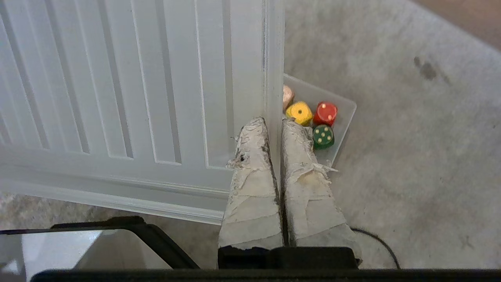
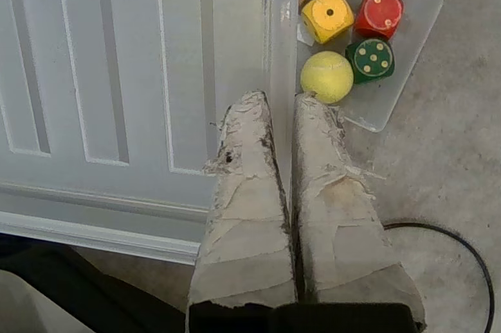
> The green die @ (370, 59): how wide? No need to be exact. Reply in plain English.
Somewhere near 5 cm.
